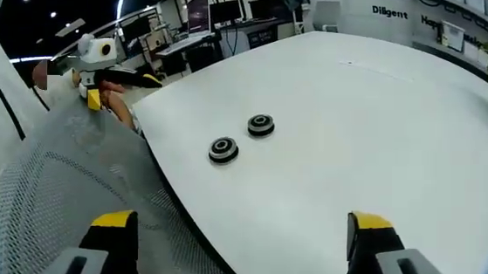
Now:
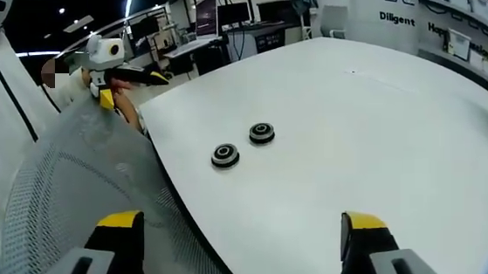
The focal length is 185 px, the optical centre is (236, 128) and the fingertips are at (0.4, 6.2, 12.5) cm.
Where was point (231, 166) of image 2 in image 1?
[230, 161]
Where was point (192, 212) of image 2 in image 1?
[190, 211]
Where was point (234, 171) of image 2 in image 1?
[233, 166]
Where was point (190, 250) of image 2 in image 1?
[189, 250]
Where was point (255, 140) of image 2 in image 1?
[254, 133]
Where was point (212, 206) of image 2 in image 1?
[211, 203]
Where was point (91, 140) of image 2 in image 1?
[83, 141]
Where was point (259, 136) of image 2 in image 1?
[258, 128]
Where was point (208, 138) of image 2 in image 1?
[203, 133]
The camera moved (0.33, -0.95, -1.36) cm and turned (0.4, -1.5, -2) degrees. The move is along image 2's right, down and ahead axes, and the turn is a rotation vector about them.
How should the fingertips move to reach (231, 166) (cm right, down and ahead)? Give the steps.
Match in image 1: (230, 161)
Lens distortion: small
With the camera's turn undone = (230, 161) rotated by (-0.4, 1.5, 2) degrees = (234, 162)
Parallax in y = 162 - 166 = -4 px, too small to triangulate
Depth ≈ 28.2 cm
Right of the camera ≈ -0.7 cm
Down from the camera ≈ 6.0 cm
Offset = (right, down, depth) - fingertips = (-0.7, 6.0, 28.2) - (0.4, 6.2, 12.5) = (-1.1, -0.2, 15.7) cm
Between the fingers? no
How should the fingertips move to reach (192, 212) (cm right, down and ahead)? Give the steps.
Match in image 1: (190, 211)
Lens distortion: small
With the camera's turn undone = (190, 211) rotated by (-0.4, 1.5, 2) degrees = (192, 210)
Parallax in y = 210 - 212 = -2 px, too small to triangulate
Depth ≈ 22.5 cm
Right of the camera ≈ -5.9 cm
Down from the camera ≈ 11.3 cm
Offset = (right, down, depth) - fingertips = (-5.9, 11.3, 22.5) - (0.4, 6.2, 12.5) = (-6.3, 5.1, 10.0) cm
Between the fingers? no
